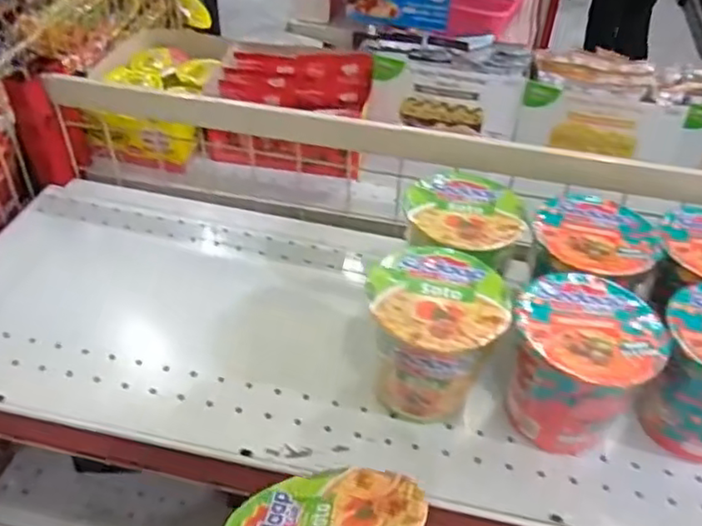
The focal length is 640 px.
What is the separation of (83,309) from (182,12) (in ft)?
2.071

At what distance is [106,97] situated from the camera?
28.27 inches

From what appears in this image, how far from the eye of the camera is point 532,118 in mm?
747

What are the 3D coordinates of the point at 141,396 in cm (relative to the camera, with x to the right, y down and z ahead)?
(-17.4, 11.1, 53.5)

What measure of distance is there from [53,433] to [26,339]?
95 millimetres

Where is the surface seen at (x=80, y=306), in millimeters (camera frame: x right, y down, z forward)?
(-250, 41, 600)

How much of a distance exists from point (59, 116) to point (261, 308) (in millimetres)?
328

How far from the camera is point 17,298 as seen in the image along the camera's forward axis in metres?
0.608

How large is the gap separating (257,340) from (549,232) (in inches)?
10.78

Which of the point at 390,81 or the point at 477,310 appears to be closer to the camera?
the point at 477,310

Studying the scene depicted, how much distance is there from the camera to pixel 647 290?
1.883 feet

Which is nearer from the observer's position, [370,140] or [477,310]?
[477,310]

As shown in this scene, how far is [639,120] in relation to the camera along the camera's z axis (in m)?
0.709

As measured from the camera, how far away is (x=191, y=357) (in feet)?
1.838

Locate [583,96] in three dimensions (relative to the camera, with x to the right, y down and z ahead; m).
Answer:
(0.261, -0.187, 0.707)

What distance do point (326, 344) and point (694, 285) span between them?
1.018 feet

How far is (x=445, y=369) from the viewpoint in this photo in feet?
1.515

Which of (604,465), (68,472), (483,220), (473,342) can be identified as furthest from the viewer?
(68,472)

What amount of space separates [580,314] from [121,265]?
43.6 cm

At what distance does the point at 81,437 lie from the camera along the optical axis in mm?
532

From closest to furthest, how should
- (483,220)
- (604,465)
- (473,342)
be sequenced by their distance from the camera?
(473,342) → (604,465) → (483,220)

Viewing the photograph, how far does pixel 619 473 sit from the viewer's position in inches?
19.36

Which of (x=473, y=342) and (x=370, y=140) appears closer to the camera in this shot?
(x=473, y=342)
